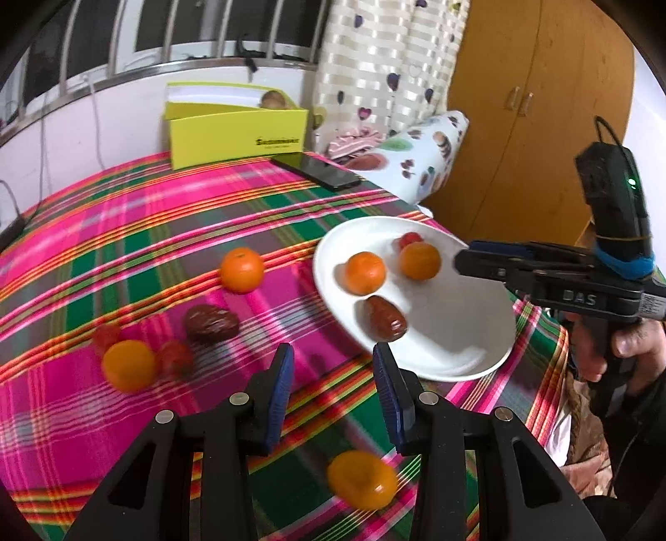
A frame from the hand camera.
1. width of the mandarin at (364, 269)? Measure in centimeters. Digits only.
3.4
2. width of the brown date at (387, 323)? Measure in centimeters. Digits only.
2.6
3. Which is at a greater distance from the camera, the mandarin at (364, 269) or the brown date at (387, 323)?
mandarin
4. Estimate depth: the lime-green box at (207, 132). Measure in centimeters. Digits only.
35.0
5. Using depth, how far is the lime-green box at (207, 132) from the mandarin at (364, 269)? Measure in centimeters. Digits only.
38.0
